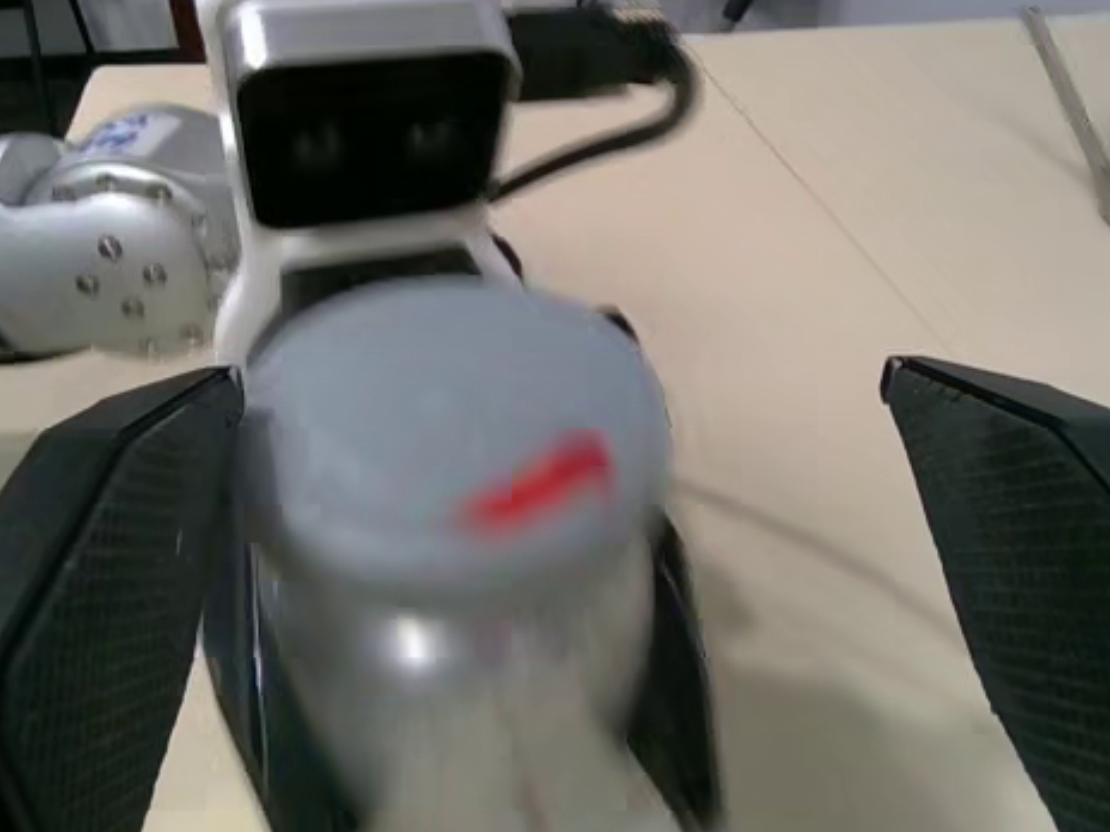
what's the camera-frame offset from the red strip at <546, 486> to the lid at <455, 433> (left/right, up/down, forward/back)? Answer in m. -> left: 0.009 / up: 0.004 / forward: 0.006
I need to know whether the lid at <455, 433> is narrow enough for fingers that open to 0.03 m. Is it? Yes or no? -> No.
